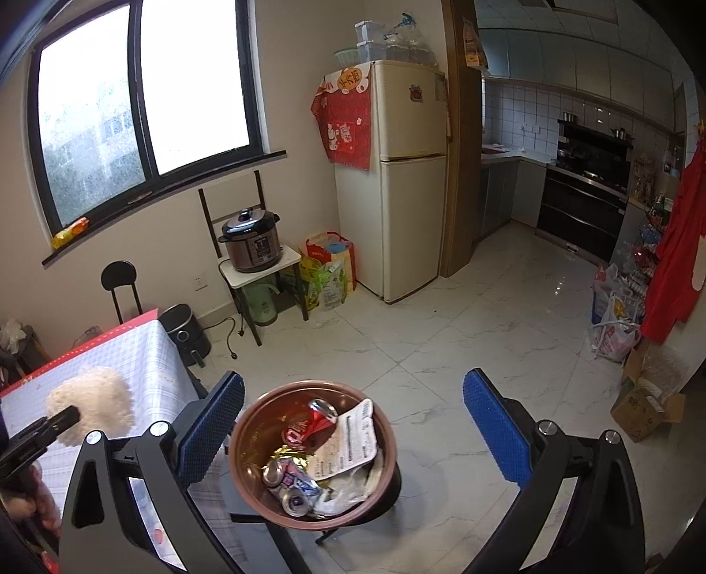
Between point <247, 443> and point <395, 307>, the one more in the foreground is point <247, 443>.
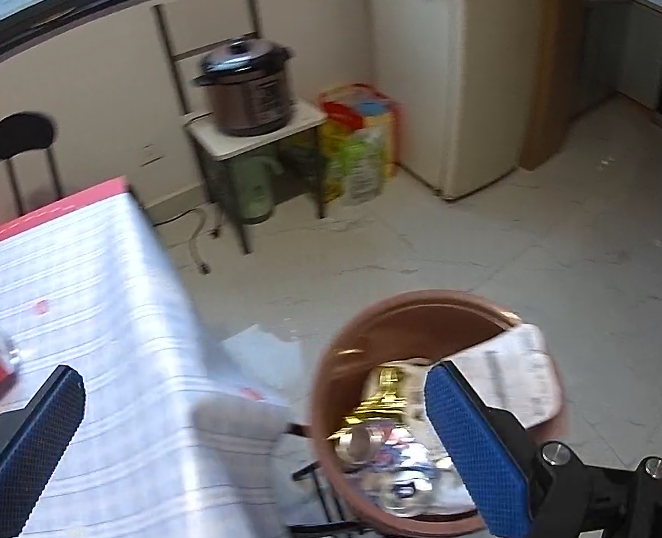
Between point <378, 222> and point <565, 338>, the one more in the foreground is point <565, 338>.
